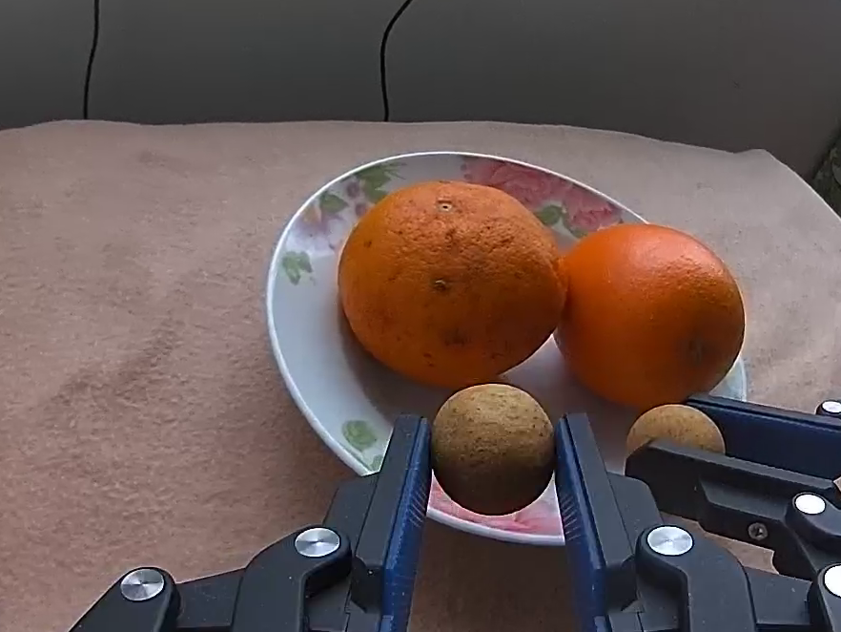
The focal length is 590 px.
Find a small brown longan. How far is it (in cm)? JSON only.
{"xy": [493, 450], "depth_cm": 10.9}
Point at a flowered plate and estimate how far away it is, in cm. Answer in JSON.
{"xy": [305, 257], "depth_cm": 19.5}
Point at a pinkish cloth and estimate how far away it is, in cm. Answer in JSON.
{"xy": [29, 266], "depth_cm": 17.8}
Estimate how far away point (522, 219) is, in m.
0.182
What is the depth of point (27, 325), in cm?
16.3
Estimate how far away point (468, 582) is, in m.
0.154
